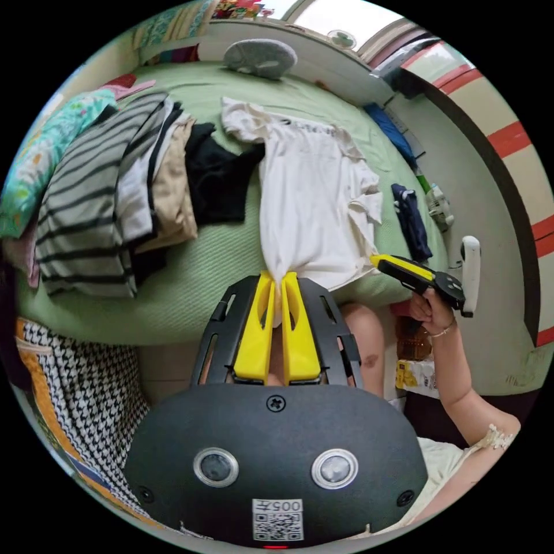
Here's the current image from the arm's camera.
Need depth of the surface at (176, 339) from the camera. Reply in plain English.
It's 267 millimetres away.
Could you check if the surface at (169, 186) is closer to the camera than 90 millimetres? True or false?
False.
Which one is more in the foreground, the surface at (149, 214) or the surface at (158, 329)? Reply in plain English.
The surface at (149, 214) is closer.
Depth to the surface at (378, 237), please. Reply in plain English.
The depth is 439 millimetres.
